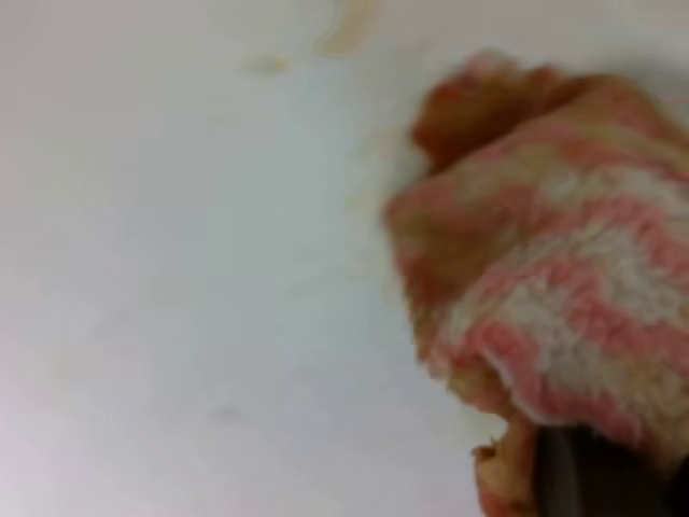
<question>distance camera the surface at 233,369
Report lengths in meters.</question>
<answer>Around 0.176m.</answer>
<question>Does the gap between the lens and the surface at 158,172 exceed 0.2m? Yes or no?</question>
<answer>No.</answer>
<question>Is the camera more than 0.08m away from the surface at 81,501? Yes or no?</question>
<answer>Yes.</answer>
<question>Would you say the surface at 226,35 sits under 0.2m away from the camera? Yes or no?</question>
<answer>Yes.</answer>
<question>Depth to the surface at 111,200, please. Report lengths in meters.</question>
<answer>Around 0.172m.</answer>
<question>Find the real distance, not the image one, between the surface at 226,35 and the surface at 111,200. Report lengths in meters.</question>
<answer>Around 0.052m.</answer>
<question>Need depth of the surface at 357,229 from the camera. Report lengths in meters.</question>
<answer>Around 0.171m.</answer>
